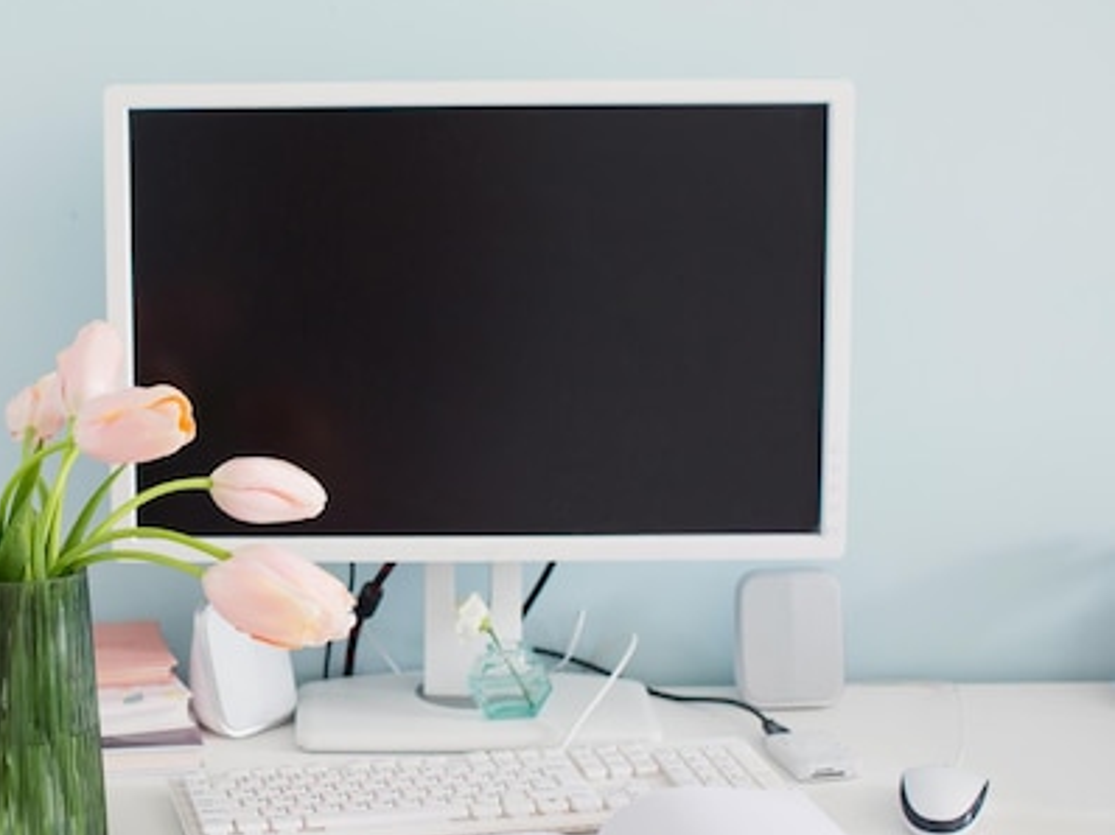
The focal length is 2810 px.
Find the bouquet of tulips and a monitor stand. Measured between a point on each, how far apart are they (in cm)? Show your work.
Bouquet of tulips: at (43, 497), depth ≈ 180.0 cm
Monitor stand: at (449, 696), depth ≈ 207.8 cm
Offset across the image ≈ 31.8 cm
Depth offset = 207.8 - 180.0 = 27.8 cm
Straight-line distance = sqrt(offset across the image^2 + depth offset^2) = sqrt(31.8^2 + 27.8^2) = 42.2 cm
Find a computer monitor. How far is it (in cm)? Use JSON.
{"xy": [500, 318], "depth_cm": 200.3}
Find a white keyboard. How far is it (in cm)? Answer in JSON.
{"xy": [446, 794], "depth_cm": 186.3}
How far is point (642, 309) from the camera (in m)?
2.001
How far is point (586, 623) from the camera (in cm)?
221.0
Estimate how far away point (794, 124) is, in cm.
198.5
